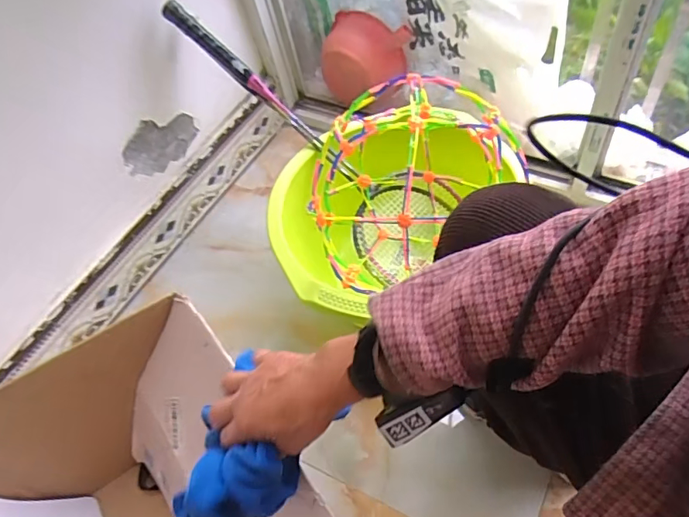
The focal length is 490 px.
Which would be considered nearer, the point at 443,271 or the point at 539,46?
the point at 443,271

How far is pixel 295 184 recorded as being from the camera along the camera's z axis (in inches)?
31.58

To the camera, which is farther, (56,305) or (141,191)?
(141,191)

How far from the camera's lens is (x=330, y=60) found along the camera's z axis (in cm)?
105.8

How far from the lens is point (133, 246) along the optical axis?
3.057 feet

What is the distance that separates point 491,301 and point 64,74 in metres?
0.750

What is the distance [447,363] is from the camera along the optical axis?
30.6 cm

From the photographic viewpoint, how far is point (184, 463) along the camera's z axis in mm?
576

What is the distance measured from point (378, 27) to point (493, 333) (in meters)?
0.908

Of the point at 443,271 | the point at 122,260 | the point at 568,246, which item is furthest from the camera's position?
the point at 122,260

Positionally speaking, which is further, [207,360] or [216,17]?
[216,17]

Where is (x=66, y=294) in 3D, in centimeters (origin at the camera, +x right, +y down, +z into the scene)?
(-43.9, 6.3, 85.0)

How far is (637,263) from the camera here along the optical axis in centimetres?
23.5

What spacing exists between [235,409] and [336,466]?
0.366 meters

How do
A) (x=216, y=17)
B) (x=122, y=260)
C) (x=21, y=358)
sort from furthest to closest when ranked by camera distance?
(x=216, y=17), (x=122, y=260), (x=21, y=358)

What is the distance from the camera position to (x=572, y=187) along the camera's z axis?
91.1cm

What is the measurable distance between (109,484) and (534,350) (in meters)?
0.693

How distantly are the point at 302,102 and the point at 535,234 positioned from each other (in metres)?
0.973

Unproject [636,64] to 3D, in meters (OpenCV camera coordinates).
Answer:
(0.438, -0.288, 0.717)

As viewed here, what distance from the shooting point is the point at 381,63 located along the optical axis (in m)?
1.084

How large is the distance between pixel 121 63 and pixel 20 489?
1.991 feet

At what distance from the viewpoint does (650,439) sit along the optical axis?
31.2 cm

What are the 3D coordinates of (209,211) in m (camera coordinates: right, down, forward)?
(-0.269, -0.090, 1.061)
